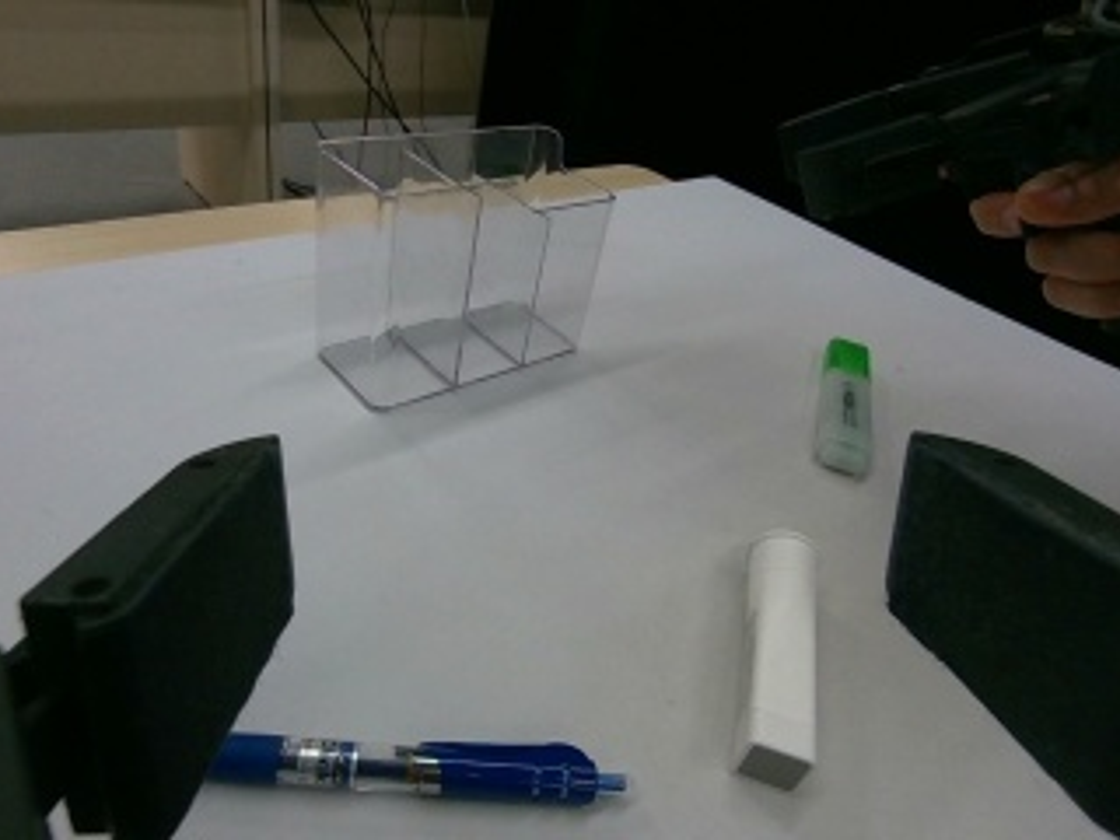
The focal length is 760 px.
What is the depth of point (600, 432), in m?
0.353
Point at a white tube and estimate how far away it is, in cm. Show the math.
Location: (782, 649)
Edge pixels: (749, 657), (812, 661)
Size in the image = √((812 − 749)² + (661 − 657)²) = 63 px
Actual size ≈ 2.0 cm
Distance from the camera = focal length × actual size ÷ size in the image = 760 × 2.0 ÷ 63 = 24.1 cm
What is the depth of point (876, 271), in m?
0.582
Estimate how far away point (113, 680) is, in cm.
6.2
